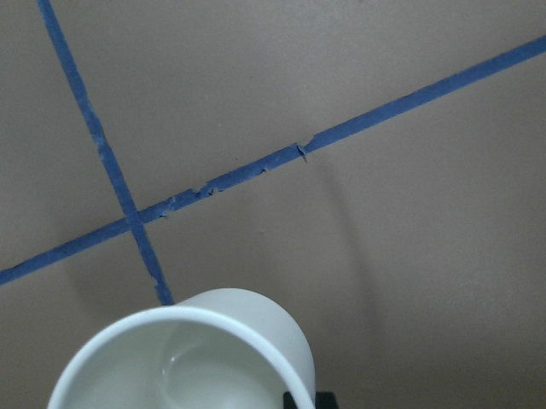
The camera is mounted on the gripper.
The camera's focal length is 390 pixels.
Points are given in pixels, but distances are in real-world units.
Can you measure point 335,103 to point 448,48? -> About 8.0 centimetres apart.
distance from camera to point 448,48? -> Its depth is about 25.6 centimetres.
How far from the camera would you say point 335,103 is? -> It's 26.3 centimetres away.
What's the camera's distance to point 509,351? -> Around 25.3 centimetres.
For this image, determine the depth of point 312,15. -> Roughly 26.4 centimetres.
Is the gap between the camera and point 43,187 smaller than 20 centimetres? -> No.
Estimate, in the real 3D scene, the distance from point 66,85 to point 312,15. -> roughly 18.0 centimetres
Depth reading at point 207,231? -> The camera is 27.1 centimetres from point 207,231.
